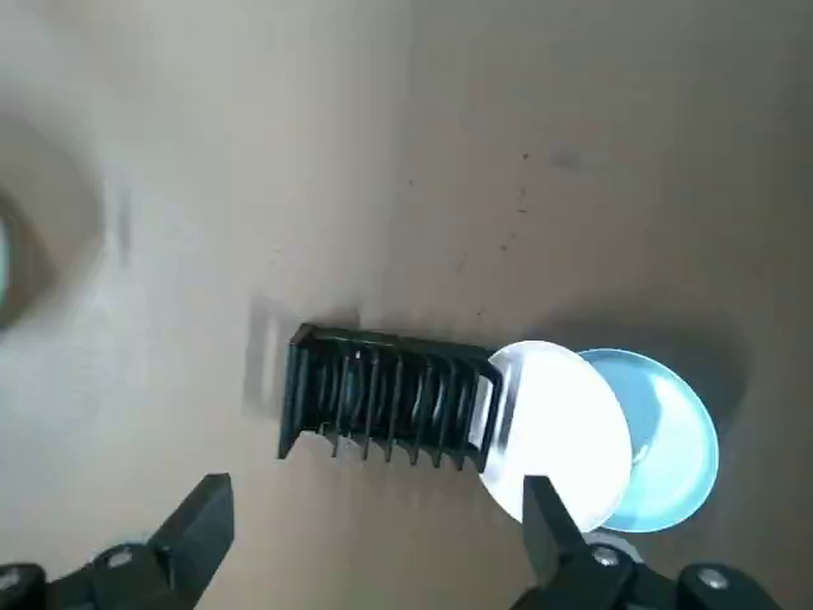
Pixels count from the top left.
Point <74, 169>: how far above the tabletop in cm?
0.0 centimeters
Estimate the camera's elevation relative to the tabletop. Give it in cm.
52.1 centimeters
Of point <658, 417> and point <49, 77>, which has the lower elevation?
Point <49, 77>
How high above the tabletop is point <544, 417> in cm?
7.0 centimeters
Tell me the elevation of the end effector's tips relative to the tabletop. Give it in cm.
37.8 centimeters
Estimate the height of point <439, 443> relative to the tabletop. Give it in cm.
4.0 centimeters
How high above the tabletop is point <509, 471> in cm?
5.5 centimeters
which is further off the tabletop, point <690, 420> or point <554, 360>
Point <690, 420>
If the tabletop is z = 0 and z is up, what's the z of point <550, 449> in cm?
7.8 centimeters
